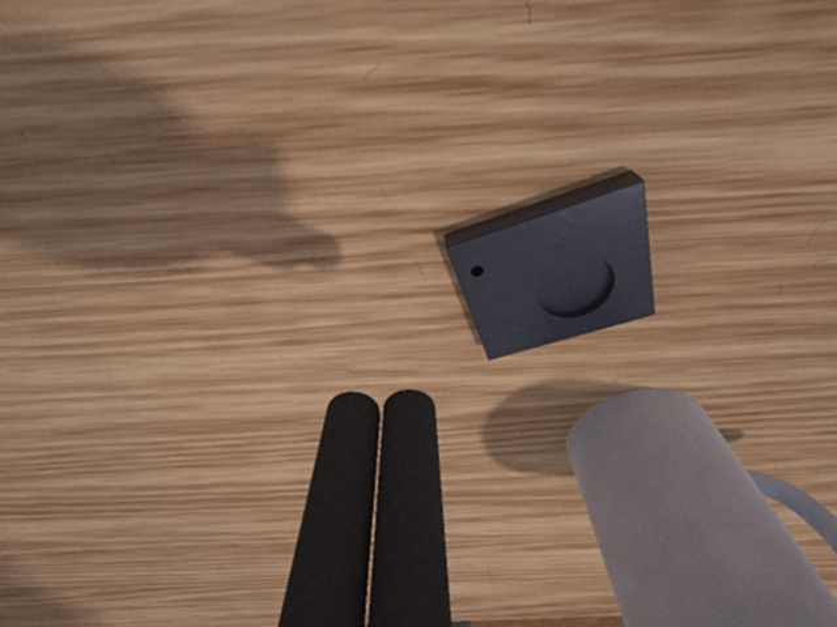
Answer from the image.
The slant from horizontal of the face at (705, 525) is 90°.
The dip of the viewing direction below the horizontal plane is 54°.
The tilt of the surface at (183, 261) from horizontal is 0°.
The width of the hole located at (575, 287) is 2.7 centimeters.
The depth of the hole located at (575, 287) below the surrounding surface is 0.4 centimeters.
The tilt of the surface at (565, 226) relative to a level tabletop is 0°.
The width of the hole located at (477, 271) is 0.5 centimeters.
